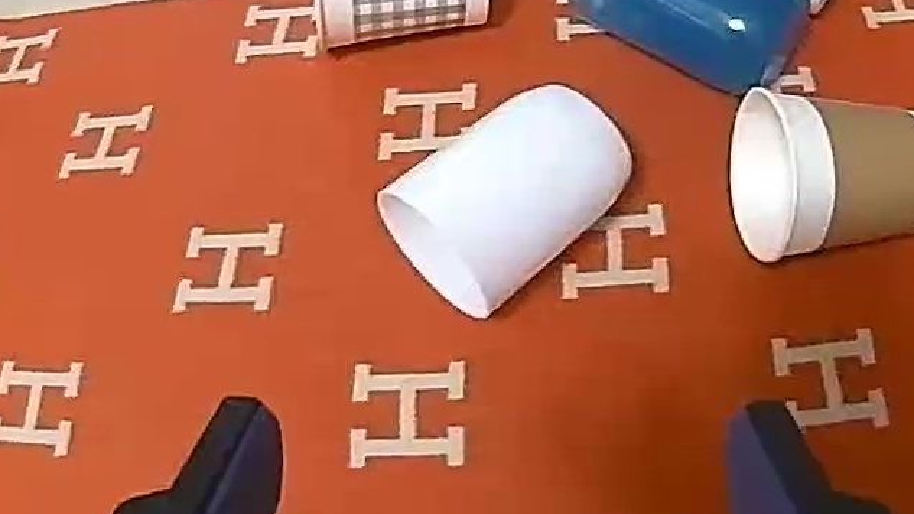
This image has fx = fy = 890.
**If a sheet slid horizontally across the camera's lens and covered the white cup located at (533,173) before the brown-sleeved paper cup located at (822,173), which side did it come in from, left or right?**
Left

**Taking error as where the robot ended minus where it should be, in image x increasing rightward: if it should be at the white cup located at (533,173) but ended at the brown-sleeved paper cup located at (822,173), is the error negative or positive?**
Positive

